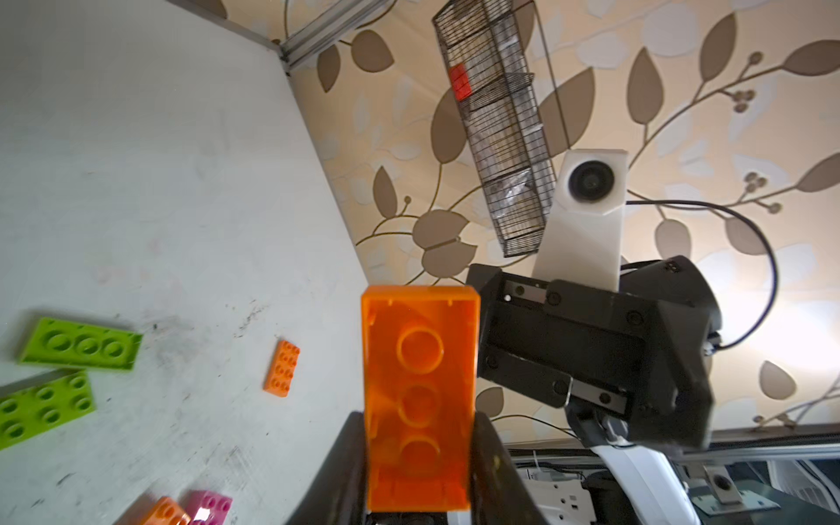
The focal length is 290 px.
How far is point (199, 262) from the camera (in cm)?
33.8
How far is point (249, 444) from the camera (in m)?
0.336
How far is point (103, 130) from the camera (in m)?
0.286
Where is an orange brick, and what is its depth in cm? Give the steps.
Position in the image: (418, 321)
Edge pixels: (365, 398), (473, 398)
Size in the image = 473 - 365 = 108 px
True size: about 3.1 cm
Distance from the camera = focal length * true size / size in the image = 290 * 3.1 / 108 = 8.3 cm
